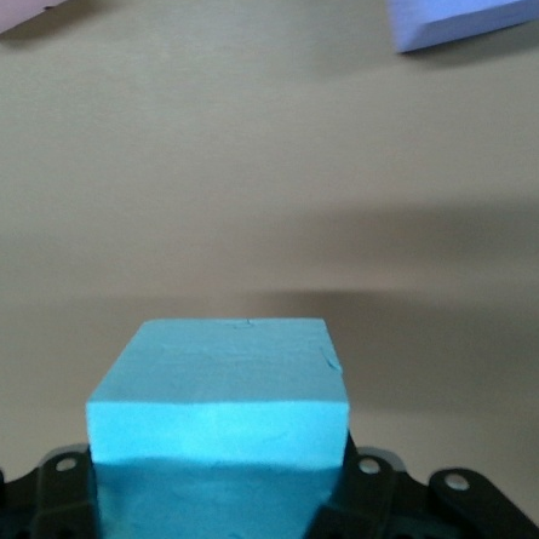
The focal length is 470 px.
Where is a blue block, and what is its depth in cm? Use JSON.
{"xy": [217, 418], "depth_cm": 11.0}
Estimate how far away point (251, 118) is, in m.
0.248
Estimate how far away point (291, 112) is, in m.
0.244
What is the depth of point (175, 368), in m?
0.127
